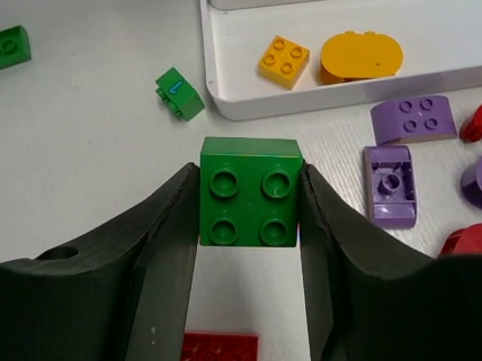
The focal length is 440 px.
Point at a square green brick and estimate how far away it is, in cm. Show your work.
Position in the image: (177, 93)
Endpoints: (161, 75), (195, 114)
Size in pixels = sqrt((195 - 161)**2 + (114 - 75)**2) = 52 px
True size ~ 4.1 cm
Depth = focal length * true size / size in pixels = 440 * 4.1 / 52 = 34.7 cm
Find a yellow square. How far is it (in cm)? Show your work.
Position in the image: (283, 63)
Endpoints: (273, 81), (292, 43)
Size in pixels = sqrt((292 - 273)**2 + (81 - 43)**2) = 42 px
True size ~ 3.5 cm
Depth = focal length * true size / size in pixels = 440 * 3.5 / 42 = 36.7 cm
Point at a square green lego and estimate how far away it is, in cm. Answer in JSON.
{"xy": [250, 174], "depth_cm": 13.6}
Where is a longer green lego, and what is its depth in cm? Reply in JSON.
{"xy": [5, 48], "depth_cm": 39.7}
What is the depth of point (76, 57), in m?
0.397
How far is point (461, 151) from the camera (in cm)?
34.6
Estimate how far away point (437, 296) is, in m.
0.038
